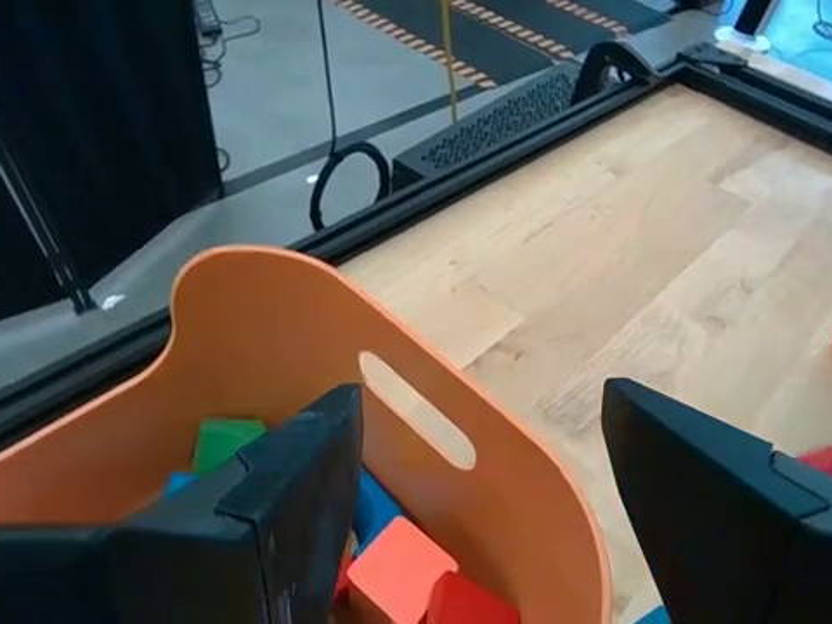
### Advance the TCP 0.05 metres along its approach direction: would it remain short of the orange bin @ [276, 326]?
yes

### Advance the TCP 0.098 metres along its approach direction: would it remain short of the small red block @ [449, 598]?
no

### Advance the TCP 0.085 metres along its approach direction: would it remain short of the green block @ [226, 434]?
yes

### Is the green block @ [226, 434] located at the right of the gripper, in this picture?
no

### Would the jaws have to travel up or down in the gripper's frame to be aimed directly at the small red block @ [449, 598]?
down

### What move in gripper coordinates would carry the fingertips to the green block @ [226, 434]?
left by 0.098 metres, then down by 0.077 metres, then forward by 0.117 metres

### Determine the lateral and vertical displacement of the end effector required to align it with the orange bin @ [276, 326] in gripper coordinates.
left by 0.072 metres, then down by 0.027 metres

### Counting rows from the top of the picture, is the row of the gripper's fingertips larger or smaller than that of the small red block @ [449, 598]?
smaller

